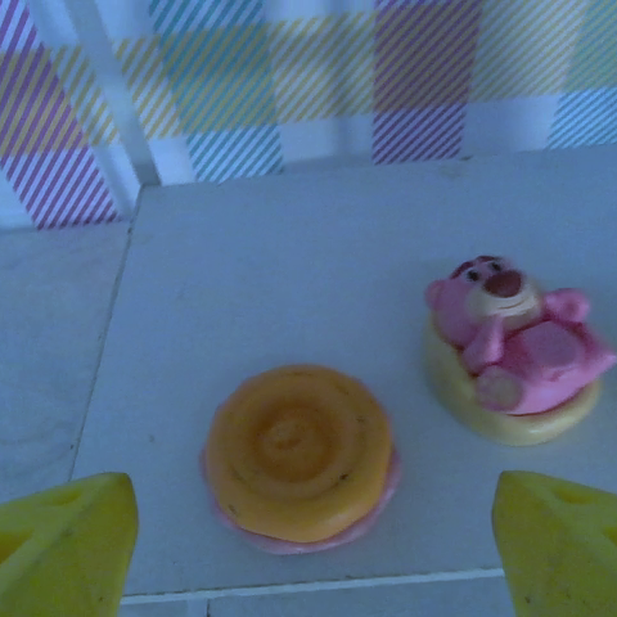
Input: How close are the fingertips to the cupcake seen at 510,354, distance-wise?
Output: 8.5 cm.
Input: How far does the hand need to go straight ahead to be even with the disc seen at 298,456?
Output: 4.8 cm.
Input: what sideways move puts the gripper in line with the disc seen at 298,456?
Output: Left by 0.4 cm.
